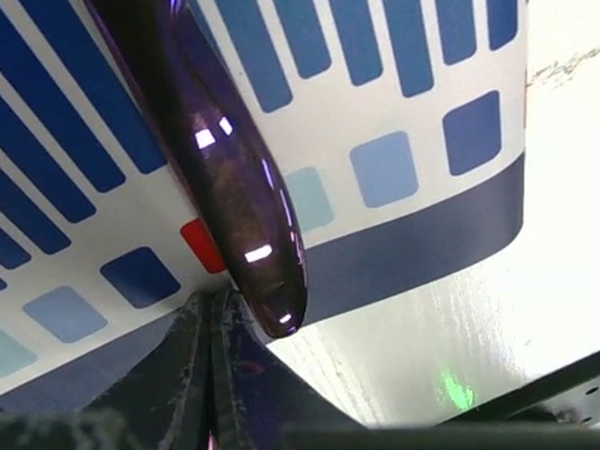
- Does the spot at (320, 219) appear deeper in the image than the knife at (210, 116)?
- Yes.
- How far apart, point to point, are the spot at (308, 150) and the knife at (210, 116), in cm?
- Somewhere around 2.6 centimetres.
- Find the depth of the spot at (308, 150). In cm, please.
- Depth: 12.4 centimetres.
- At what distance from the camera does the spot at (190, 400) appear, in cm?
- The depth is 8.3 centimetres.
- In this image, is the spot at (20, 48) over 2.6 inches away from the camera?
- Yes.
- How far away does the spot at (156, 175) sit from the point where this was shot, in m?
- The spot at (156, 175) sits about 0.116 metres away.
